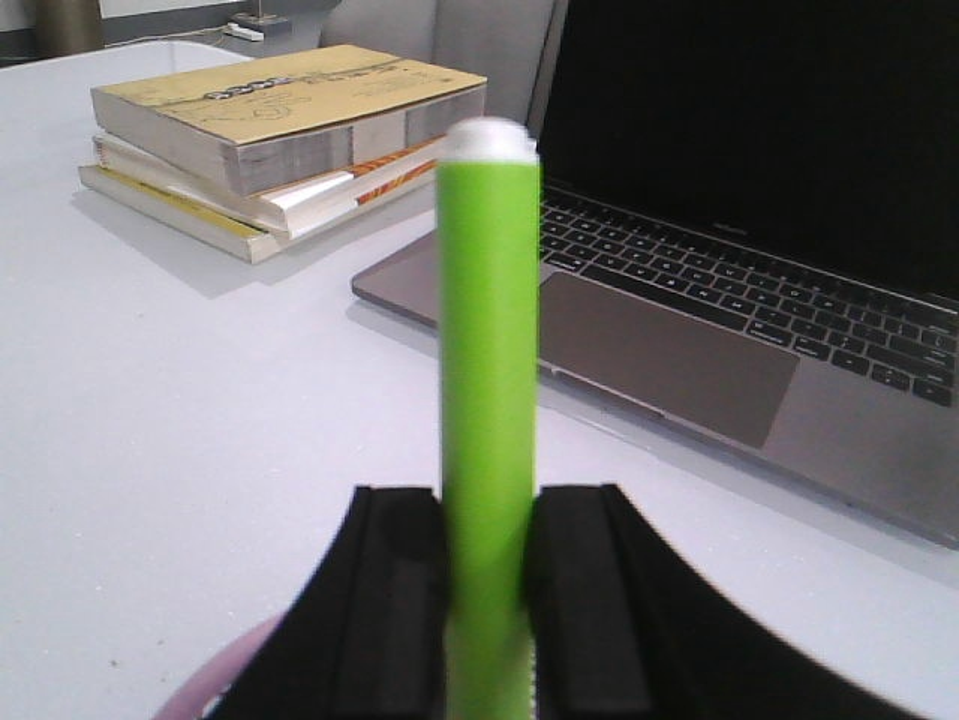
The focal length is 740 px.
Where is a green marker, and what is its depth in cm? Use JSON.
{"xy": [487, 173], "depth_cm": 9.1}
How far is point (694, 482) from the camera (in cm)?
30.3
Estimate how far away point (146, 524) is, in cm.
26.1
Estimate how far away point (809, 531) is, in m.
0.29
